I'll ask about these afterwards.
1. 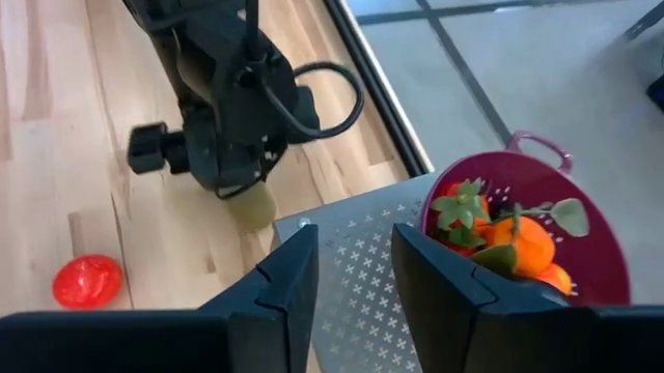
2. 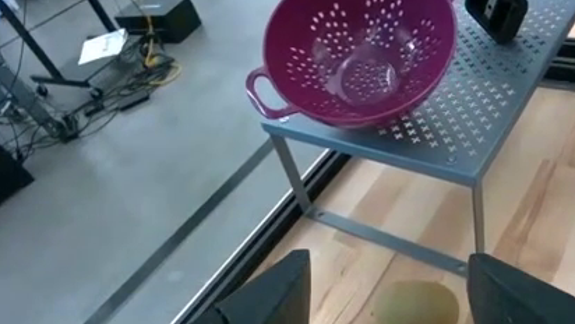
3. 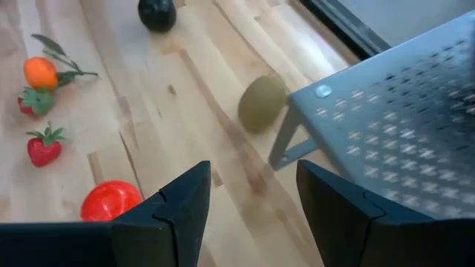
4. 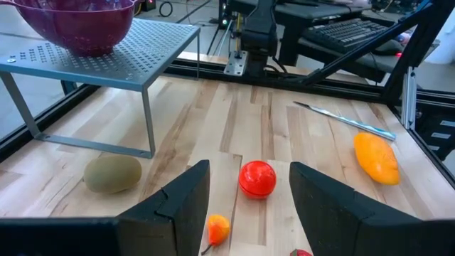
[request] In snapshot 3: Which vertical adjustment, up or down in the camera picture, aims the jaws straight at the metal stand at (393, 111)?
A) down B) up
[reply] B
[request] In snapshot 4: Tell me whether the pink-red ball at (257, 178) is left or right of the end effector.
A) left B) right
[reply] B
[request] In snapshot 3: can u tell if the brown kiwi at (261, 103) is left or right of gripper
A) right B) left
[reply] A
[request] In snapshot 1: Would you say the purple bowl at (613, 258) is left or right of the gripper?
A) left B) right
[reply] B
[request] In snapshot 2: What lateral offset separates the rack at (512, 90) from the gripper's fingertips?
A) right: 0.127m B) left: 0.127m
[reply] A
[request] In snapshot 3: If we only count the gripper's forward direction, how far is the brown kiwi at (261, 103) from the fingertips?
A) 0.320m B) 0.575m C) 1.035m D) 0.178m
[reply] D
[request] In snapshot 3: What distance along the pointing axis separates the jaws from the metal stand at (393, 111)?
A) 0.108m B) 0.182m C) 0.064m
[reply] C
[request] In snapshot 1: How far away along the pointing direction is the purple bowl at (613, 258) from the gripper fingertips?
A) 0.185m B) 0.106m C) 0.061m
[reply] B
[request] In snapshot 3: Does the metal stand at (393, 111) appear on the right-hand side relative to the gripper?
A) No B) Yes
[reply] B
